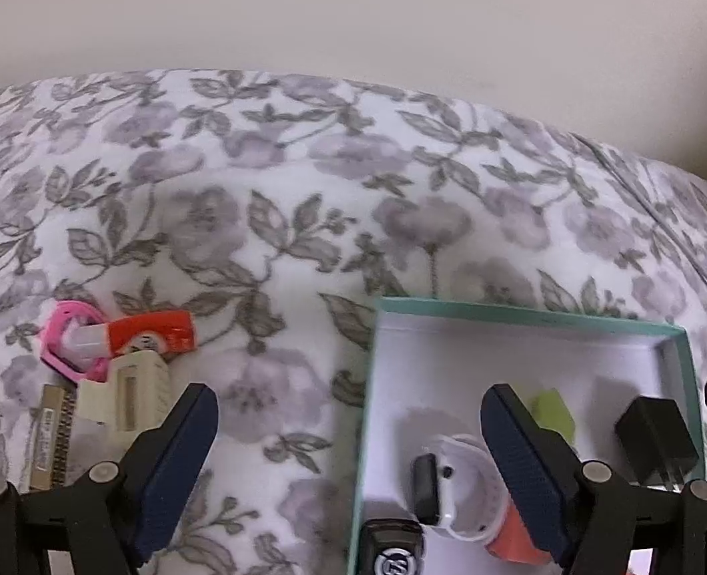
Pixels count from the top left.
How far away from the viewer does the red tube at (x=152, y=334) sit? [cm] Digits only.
20.8

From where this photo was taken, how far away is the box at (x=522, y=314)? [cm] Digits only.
22.9

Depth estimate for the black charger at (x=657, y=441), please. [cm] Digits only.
18.1

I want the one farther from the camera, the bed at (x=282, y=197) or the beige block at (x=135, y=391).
bed

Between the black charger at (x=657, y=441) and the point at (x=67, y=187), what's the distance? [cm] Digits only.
47.9

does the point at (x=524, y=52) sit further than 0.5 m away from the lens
no

